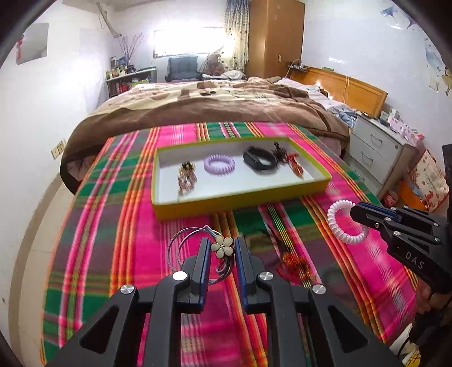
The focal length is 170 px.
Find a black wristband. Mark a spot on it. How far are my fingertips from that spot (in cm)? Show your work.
Where the fingertips would meet: pixel (223, 242), depth ~ 13.1 cm
Black wristband: pixel (251, 155), depth ~ 30.1 cm
Forward = object depth - fingertip depth = 30.1 - 13.1 = 17.0 cm
Right of the fingertips ~ 5.0 cm
Down from the fingertips ~ -10.9 cm
Distance = sqrt(forward**2 + right**2 + down**2) = sqrt(17.0**2 + 5.0**2 + (-10.9)**2) = 20.8 cm
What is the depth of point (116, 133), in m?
0.620
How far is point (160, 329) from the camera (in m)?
0.044
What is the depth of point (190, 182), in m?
0.265
